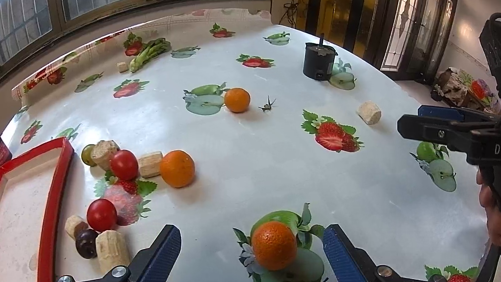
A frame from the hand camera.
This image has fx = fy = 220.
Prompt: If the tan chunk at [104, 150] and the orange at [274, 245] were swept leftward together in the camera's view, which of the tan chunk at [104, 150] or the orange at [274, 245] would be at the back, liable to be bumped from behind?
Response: the orange

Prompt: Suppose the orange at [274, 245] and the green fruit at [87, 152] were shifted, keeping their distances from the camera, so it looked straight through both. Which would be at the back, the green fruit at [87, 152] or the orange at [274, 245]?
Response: the green fruit

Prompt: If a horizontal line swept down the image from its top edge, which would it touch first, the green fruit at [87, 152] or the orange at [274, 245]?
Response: the green fruit

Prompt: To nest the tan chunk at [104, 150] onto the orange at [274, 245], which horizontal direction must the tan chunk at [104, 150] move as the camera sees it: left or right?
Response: right

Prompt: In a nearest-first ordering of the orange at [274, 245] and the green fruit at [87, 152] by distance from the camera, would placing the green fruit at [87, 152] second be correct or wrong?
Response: correct

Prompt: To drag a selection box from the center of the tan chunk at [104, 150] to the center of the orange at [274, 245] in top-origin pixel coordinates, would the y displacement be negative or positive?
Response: positive

